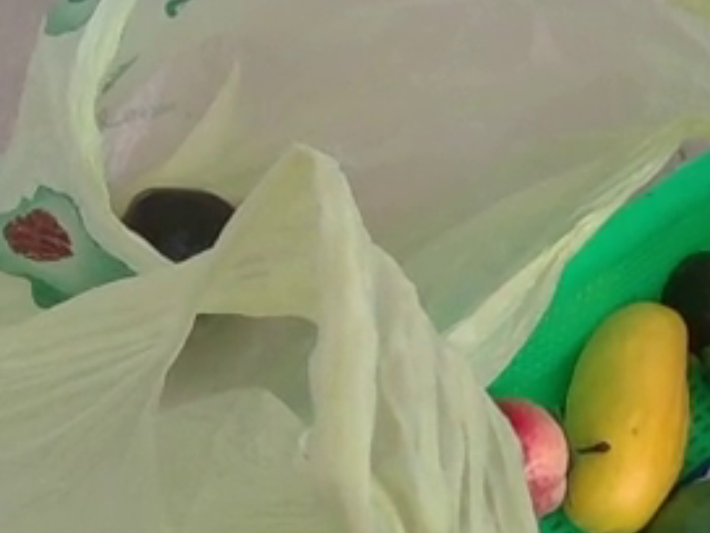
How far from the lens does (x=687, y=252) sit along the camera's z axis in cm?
52.2

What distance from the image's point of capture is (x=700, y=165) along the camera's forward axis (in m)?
0.483

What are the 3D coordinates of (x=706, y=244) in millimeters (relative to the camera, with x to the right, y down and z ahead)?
(187, -12, 529)

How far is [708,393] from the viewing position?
52.5 cm

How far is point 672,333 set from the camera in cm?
48.0

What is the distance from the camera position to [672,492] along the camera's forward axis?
1.480ft

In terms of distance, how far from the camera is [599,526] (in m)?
0.439

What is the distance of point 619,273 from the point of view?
18.35 inches

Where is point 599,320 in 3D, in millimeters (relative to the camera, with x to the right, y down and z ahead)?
(120, 26, 493)

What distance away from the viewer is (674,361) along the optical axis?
0.470 metres

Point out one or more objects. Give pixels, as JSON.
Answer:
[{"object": "flimsy plastic bag", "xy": [267, 401]}, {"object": "dark fruit", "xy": [173, 220]}]
